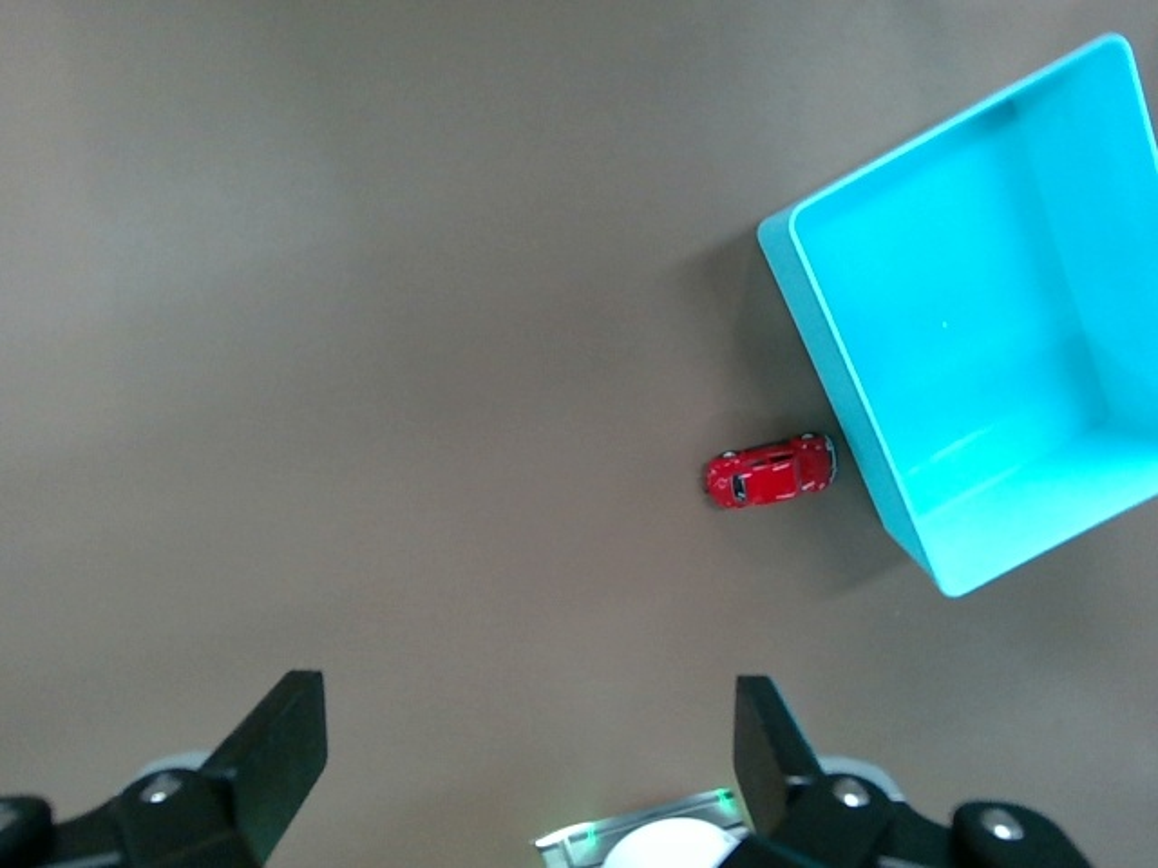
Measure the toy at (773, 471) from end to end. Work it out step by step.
Physical size ≈ 10.3 cm
Edges: (704, 487), (835, 458)
Apparent size = √((835 − 704)² + (487 − 458)²) = 134 px
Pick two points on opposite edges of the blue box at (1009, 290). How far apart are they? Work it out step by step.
Physical size ≈ 29.9 cm
Edges: (927, 132), (1123, 509)
Apparent size = √((1123 − 927)² + (509 − 132)²) = 425 px
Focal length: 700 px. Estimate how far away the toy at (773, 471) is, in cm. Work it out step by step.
Depth = focal length × physical size ÷ apparent size = 700 × 10.3 ÷ 134 = 53.8 cm
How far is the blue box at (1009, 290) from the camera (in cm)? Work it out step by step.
Depth = focal length × physical size ÷ apparent size = 700 × 29.9 ÷ 425 = 49.2 cm
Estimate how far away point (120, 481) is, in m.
0.54
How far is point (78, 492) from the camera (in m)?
0.54
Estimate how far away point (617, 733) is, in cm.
62.4
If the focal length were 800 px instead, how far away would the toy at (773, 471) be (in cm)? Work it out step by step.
Depth = focal length × physical size ÷ apparent size = 800 × 10.3 ÷ 134 = 61.5 cm
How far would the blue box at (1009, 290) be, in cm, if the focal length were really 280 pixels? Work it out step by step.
Depth = focal length × physical size ÷ apparent size = 280 × 29.9 ÷ 425 = 19.7 cm
